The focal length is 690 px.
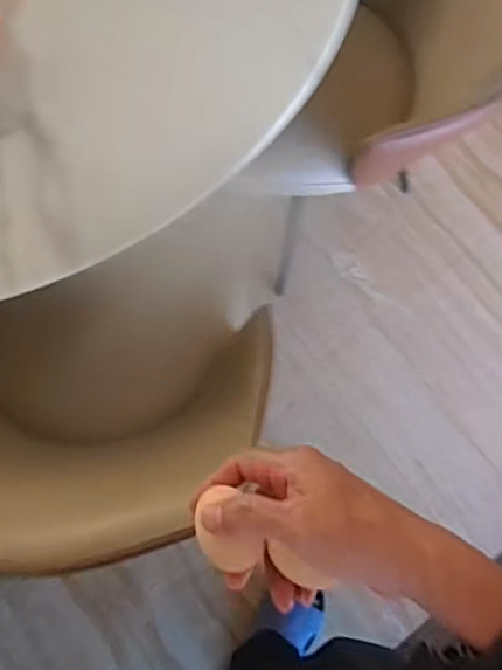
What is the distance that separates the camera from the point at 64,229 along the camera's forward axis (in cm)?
78.3

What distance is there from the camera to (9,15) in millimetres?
803

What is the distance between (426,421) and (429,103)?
0.687 meters

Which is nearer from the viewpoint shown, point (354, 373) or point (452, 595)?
point (452, 595)

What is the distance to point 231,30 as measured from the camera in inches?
34.71

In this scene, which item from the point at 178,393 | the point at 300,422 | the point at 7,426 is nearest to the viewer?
the point at 7,426

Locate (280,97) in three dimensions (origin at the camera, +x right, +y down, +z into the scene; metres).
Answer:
(0.041, -0.324, 0.900)

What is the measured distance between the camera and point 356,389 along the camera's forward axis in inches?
58.81

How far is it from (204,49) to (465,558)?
71.6cm

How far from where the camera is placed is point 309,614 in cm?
136.5

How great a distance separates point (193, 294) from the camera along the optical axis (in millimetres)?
1011

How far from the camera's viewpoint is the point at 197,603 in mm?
1376

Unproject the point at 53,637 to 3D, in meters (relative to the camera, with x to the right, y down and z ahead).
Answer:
(-0.366, 0.545, 1.357)

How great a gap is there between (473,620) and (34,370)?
0.665 m

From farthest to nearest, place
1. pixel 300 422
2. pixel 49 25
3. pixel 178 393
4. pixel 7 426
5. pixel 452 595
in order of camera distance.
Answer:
1. pixel 300 422
2. pixel 178 393
3. pixel 7 426
4. pixel 49 25
5. pixel 452 595

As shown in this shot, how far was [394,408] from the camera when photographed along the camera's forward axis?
4.912 ft

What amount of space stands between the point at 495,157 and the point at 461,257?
0.314m

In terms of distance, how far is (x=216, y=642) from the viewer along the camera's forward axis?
54.23 inches

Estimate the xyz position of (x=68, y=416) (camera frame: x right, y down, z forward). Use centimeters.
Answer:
(-24.6, 10.5, 94.5)

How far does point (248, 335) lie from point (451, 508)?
2.451ft

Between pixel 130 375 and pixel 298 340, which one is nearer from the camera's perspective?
pixel 130 375

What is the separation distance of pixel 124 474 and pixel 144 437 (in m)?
0.058

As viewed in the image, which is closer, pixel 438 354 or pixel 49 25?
pixel 49 25
